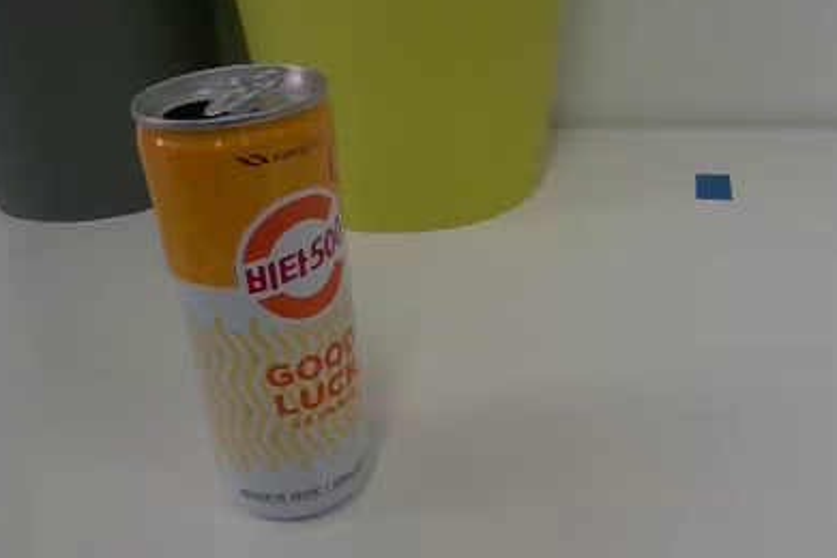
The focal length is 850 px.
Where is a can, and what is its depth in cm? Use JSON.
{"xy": [245, 189], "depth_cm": 20.8}
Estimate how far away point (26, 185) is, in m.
0.498
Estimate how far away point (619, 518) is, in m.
0.263
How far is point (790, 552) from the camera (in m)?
0.245
